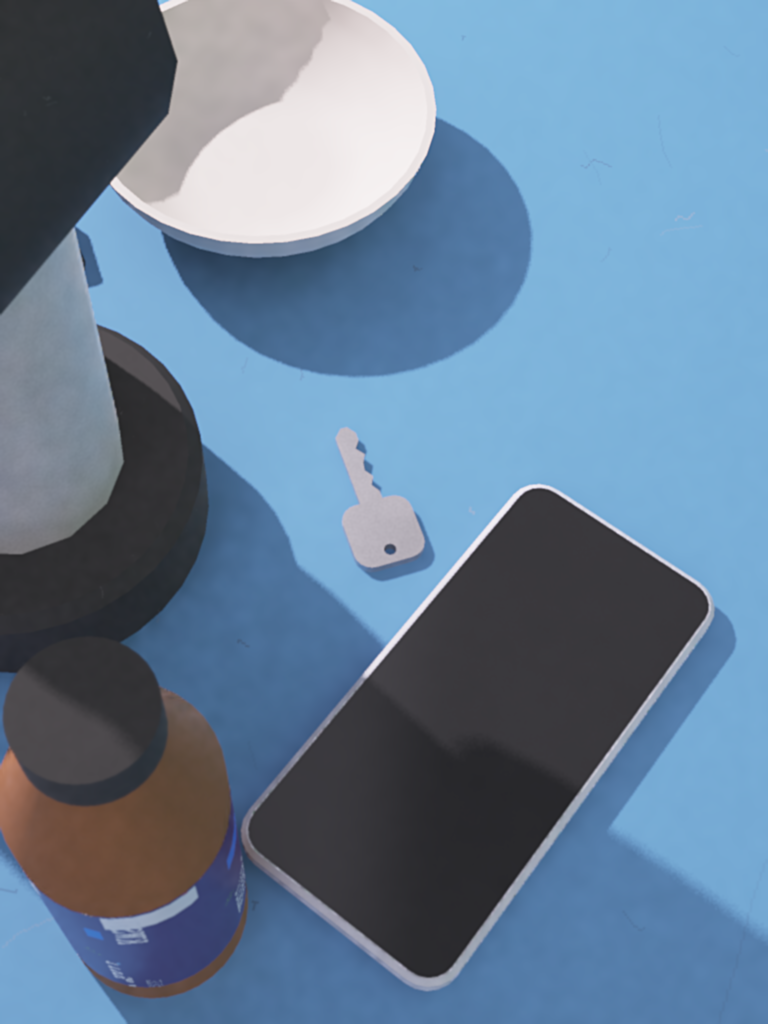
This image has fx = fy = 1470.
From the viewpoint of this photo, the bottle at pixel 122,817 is twenty-nine centimetres away.
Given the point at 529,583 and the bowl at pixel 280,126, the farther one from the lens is the bowl at pixel 280,126.
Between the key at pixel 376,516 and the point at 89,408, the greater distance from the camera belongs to the key at pixel 376,516.
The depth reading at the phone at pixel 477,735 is forty-three centimetres.
